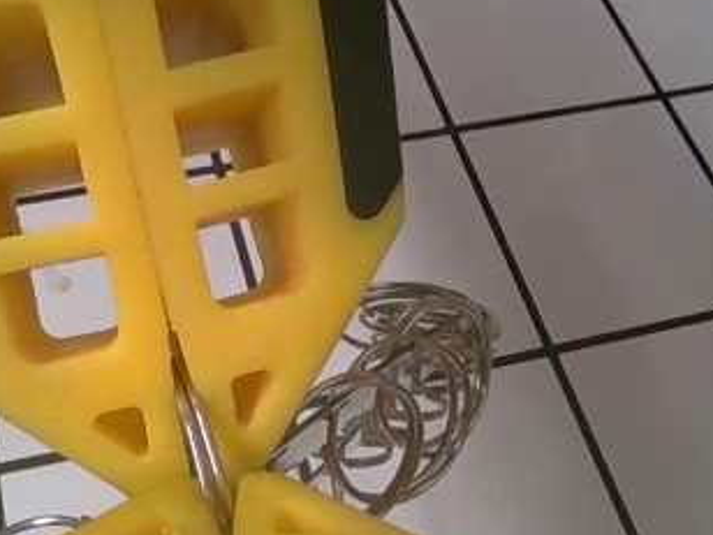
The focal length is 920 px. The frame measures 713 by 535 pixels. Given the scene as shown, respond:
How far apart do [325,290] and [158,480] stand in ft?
0.08

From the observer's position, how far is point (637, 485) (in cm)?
33.3

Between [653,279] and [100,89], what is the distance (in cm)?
32.6

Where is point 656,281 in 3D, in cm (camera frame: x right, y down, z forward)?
(11.3, 0.4, 37.4)

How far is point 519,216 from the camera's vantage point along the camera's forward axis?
375mm

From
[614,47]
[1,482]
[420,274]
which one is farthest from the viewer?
[614,47]

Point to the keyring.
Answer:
[209,445]

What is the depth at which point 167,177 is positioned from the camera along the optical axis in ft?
0.27

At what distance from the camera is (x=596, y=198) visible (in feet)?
1.27

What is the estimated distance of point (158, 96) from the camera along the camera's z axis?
0.260 ft

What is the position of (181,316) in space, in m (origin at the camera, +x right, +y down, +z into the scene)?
(-0.017, 0.005, 0.087)

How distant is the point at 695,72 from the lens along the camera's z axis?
0.43m

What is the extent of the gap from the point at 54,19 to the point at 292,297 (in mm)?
35

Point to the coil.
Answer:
(401,406)

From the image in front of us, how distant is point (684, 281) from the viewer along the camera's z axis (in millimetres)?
376

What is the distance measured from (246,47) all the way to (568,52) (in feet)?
1.17

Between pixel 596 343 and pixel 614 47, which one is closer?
pixel 596 343

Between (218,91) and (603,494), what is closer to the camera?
(218,91)

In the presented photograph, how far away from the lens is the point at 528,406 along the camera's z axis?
338 mm
